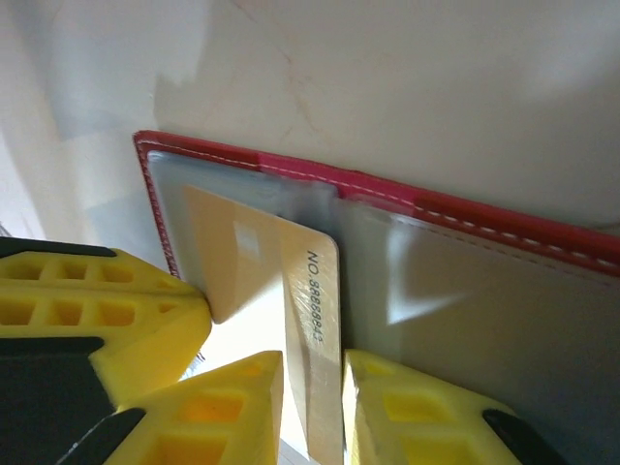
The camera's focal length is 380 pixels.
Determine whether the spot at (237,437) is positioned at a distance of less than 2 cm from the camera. No
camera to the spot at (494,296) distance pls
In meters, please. 0.064 m
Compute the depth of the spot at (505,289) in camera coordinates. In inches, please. 2.4 in
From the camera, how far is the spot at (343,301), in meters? 0.088 m
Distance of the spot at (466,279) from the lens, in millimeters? 66 mm
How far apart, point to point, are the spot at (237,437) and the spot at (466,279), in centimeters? 4.5 cm
